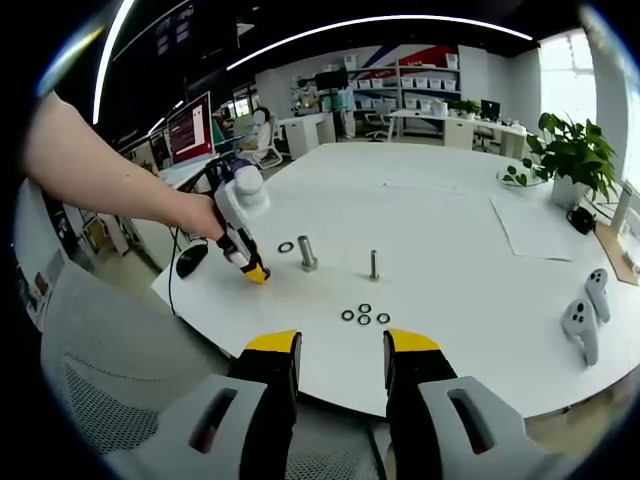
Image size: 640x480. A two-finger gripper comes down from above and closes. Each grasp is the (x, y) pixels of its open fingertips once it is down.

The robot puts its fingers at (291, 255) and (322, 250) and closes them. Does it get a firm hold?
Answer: Yes

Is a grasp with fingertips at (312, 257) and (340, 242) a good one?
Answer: No

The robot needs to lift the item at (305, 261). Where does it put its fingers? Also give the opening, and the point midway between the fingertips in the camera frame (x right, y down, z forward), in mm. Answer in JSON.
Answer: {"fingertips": [[294, 256], [318, 247]], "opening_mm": 46, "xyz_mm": [-49, 22, 373]}

